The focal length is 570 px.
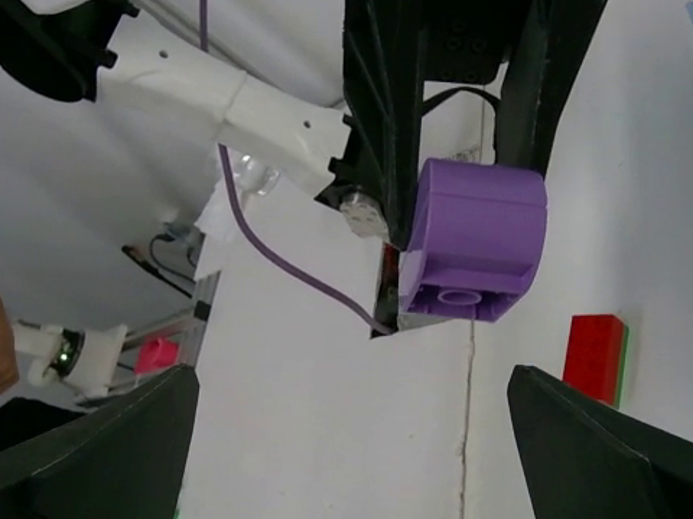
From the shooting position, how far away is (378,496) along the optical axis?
1.666ft

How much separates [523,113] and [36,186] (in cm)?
138.1

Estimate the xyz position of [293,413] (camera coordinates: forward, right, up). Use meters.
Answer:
(0.655, -0.061, -0.180)

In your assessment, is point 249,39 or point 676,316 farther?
point 249,39

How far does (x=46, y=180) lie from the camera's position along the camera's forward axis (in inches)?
51.51

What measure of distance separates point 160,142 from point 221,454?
0.692 meters

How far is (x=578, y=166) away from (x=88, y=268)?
1457mm

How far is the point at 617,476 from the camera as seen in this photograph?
0.086 metres

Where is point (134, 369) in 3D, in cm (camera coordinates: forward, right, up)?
(105.4, -39.3, -20.6)

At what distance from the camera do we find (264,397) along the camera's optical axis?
71.4cm

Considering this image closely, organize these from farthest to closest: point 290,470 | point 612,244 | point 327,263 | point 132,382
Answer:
1. point 132,382
2. point 327,263
3. point 290,470
4. point 612,244

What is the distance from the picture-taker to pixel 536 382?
12.8cm

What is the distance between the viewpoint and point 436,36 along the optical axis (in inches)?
8.41

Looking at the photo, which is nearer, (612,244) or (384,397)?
(612,244)

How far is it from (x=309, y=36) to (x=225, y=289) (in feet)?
1.331

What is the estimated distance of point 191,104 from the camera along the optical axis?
1.464 ft

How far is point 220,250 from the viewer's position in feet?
3.321

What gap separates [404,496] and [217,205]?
69.5cm

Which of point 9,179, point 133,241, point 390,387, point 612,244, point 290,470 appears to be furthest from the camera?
point 133,241

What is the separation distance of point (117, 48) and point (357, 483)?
42.4 centimetres

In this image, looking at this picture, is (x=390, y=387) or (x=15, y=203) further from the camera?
(x=15, y=203)

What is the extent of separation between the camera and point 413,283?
0.534ft

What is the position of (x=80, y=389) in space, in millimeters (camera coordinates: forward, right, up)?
(1040, -490, -241)
